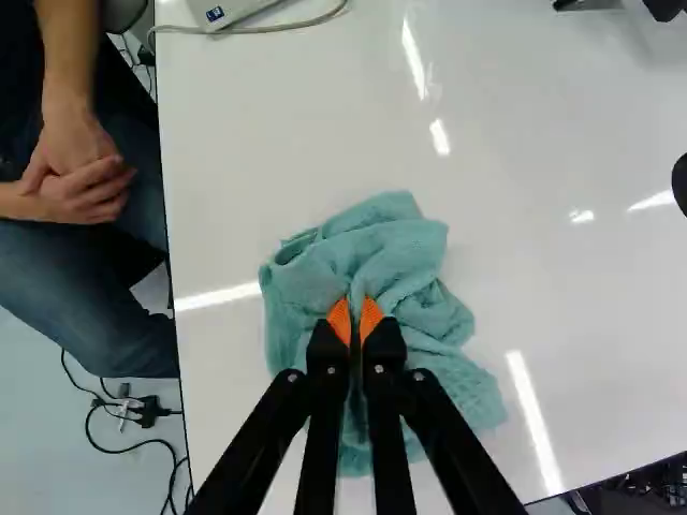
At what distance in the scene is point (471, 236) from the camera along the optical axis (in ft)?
0.73

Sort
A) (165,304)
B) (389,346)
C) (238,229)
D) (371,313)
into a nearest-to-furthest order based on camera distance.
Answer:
(389,346) → (371,313) → (238,229) → (165,304)

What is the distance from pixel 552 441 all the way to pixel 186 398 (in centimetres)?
28.9

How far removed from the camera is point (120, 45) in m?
1.32

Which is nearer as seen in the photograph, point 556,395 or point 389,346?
point 389,346

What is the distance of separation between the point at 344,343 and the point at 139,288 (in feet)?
4.06

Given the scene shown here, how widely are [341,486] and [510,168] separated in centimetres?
29.7

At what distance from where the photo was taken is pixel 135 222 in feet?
1.56

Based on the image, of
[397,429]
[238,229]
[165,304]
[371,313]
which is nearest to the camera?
[397,429]

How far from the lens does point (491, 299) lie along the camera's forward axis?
0.21 metres

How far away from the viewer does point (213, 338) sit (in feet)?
0.71

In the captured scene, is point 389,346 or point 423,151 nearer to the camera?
point 389,346

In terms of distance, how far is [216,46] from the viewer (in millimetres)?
281

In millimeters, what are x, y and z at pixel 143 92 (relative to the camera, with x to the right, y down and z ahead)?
(-531, -440, 630)

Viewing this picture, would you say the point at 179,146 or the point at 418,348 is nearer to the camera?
the point at 418,348

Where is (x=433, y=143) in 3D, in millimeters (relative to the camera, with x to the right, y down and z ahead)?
(75, -117, 242)

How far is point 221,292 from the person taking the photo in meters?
0.23

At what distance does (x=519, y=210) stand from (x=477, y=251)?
0.177ft

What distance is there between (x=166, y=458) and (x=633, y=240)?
1.35 m

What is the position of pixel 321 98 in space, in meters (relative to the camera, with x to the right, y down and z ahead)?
(-0.033, -0.172, 0.259)

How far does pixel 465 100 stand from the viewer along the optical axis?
0.819 feet

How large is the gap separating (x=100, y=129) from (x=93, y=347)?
1.222 ft

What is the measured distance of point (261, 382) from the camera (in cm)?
20.8
